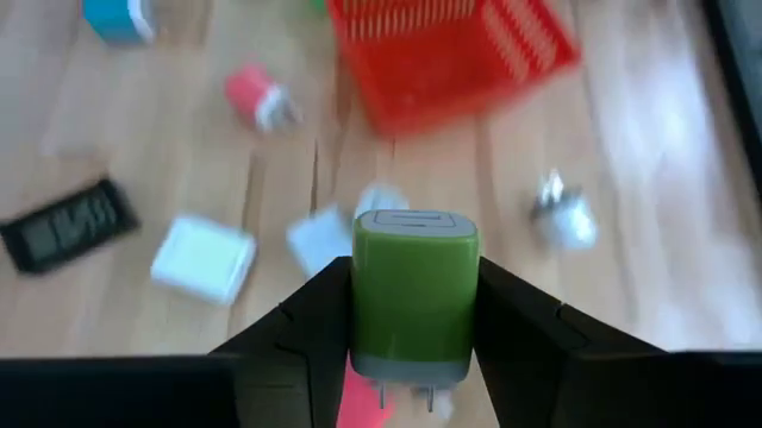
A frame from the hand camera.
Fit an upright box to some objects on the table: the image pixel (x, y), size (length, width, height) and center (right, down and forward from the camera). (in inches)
pink object: [261, 101], [1.6, 1.2, 1.3], [-3.2, -2.9, 10.3] in
silver metal object: [561, 214], [2.3, 1.5, 1.2], [5.0, -0.1, 11.0] in

